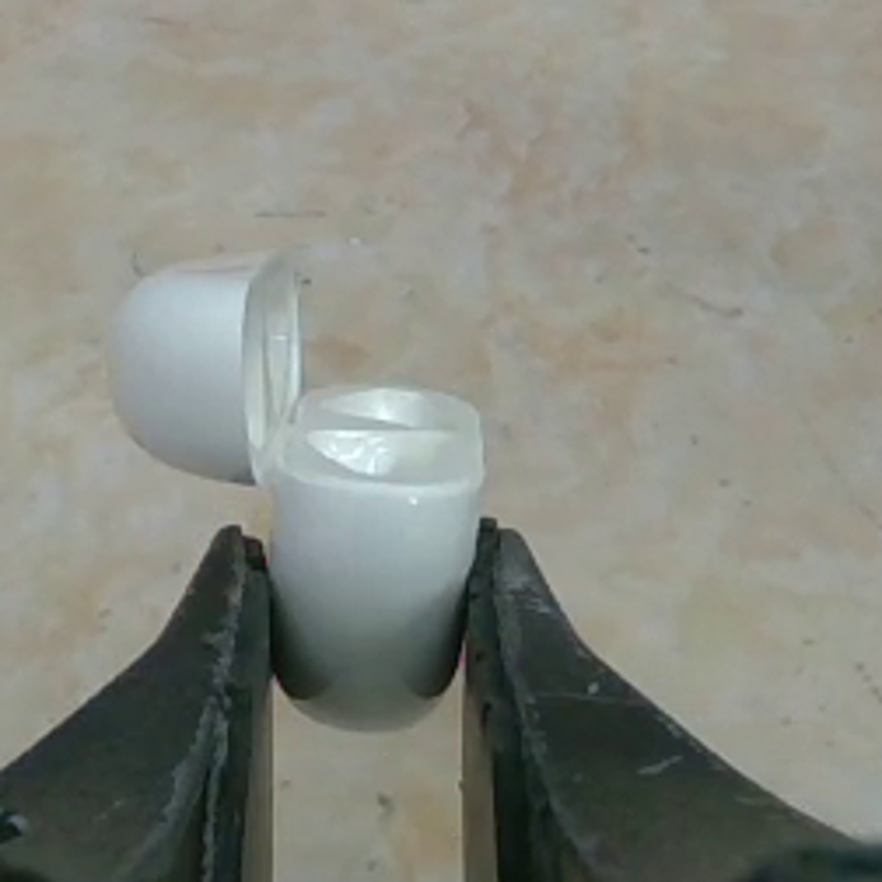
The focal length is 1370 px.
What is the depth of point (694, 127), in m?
0.497
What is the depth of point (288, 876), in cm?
28.8
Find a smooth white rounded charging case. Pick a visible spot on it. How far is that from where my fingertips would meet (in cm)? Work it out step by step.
Where the fingertips would meet: at (380, 567), depth ~ 14.9 cm
Smooth white rounded charging case: at (372, 474), depth ~ 12.9 cm
Forward = object depth - fingertip depth = 12.9 - 14.9 = -2.0 cm
Right of the fingertips ~ -0.1 cm
Down from the fingertips ~ -1.1 cm
Total distance = sqrt(forward**2 + right**2 + down**2) = sqrt((-2.0)**2 + (-0.1)**2 + (-1.1)**2) = 2.3 cm
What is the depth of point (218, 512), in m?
0.367
